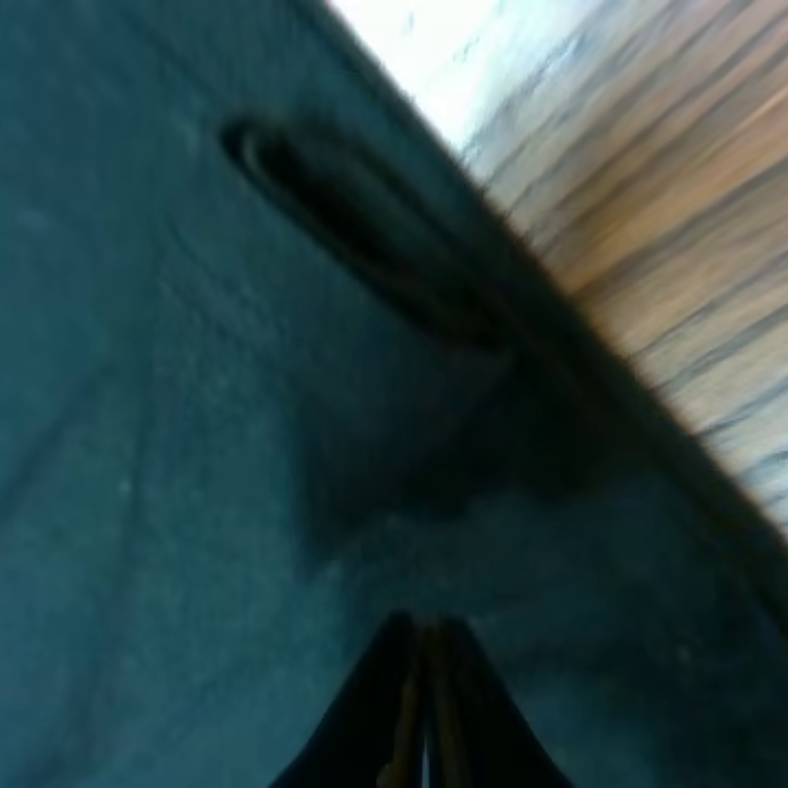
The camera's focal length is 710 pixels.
Which way, and how far, should the hand shift sideways to be centered on the dark fabric at (x=114, y=456)? Left: 5.6 cm
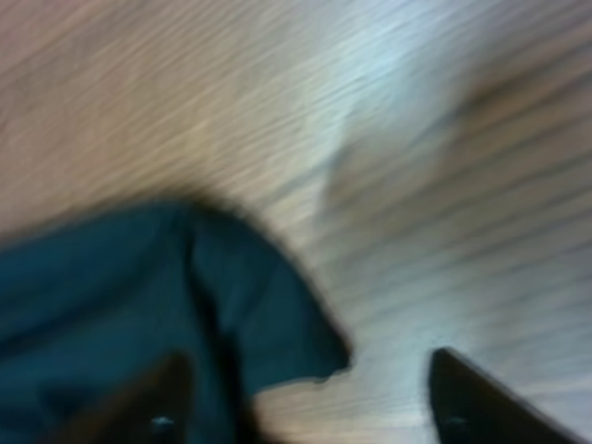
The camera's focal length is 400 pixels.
Which way, and how far, should the hand shift sideways to be centered on the dark fabric at (x=56, y=316)? Left: 14.9 cm
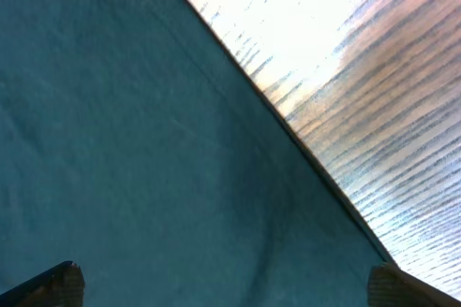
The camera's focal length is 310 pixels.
Which way, and how far, should the hand shift sideways to be centered on the dark fabric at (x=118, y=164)? Left: 7.5 cm
